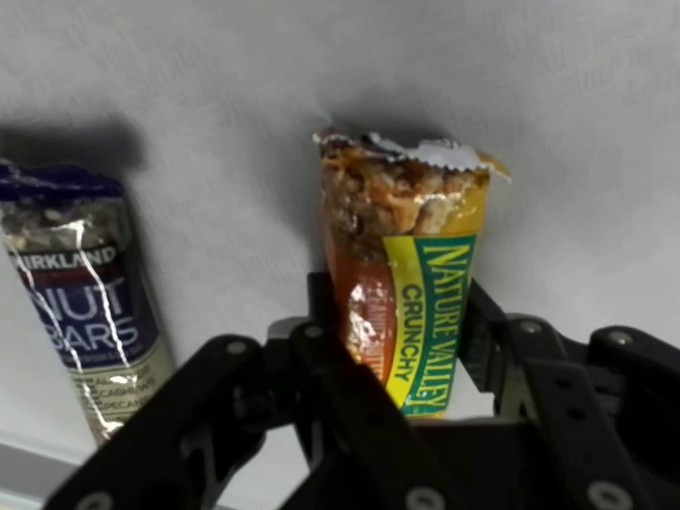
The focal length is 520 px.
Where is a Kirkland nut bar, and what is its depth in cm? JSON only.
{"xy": [56, 206], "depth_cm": 14.5}
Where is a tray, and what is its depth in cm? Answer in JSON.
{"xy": [173, 93], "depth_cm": 14.1}
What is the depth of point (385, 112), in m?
0.143
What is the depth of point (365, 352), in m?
0.146
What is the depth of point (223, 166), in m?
0.152
